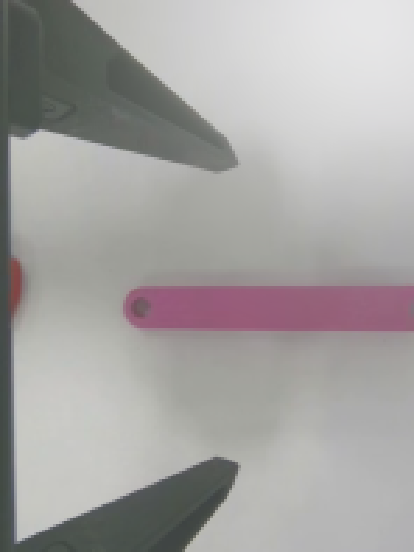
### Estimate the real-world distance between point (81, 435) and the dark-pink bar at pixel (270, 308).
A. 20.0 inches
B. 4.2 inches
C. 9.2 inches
B

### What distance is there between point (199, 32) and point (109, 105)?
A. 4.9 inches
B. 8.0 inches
A

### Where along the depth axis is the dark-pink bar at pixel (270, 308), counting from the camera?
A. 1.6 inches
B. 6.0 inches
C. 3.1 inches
B

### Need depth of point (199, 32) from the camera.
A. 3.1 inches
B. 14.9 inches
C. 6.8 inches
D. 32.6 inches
C

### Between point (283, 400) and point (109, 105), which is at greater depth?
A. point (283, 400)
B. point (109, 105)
A

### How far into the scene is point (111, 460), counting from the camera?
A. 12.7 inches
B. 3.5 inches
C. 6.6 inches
C

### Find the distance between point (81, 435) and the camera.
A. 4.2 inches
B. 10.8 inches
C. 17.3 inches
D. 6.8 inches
D

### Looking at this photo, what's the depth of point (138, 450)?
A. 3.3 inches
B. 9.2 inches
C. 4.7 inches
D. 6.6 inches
D

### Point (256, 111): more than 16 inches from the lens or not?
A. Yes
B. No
B

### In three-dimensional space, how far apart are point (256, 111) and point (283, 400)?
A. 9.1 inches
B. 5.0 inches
B

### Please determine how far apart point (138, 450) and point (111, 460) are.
0.6 inches

